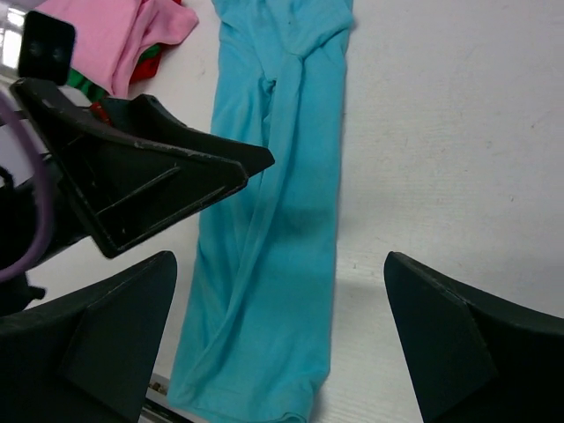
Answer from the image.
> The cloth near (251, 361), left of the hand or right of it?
left
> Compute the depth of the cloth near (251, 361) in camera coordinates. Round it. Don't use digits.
thirteen inches
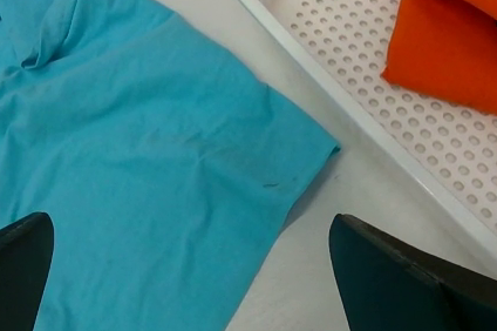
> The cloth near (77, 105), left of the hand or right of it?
left
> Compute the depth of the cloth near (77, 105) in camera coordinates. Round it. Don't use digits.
sixteen inches
